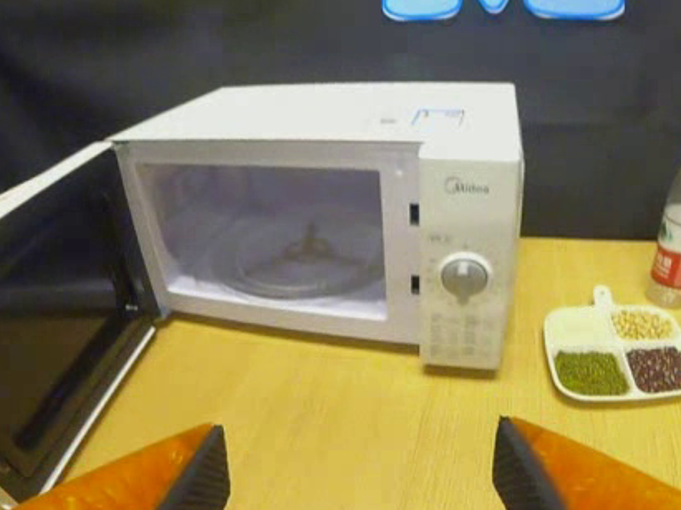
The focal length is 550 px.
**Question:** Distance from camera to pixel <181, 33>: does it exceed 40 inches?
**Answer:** No.

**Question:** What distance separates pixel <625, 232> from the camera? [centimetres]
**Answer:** 73.2 centimetres.

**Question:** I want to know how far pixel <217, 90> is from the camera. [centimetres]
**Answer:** 74.3 centimetres.

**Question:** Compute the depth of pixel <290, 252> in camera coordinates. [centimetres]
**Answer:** 60.3 centimetres.

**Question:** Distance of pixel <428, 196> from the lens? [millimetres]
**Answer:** 406 millimetres.

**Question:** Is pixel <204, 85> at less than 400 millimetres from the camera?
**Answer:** No.

